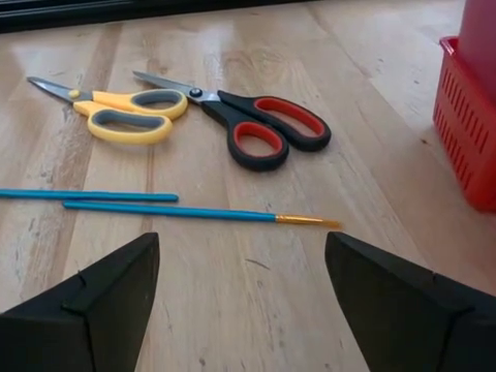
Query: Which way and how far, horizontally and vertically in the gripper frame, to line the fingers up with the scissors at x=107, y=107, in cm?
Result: left: 9 cm / up: 2 cm
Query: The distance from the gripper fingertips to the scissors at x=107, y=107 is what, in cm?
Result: 20 cm
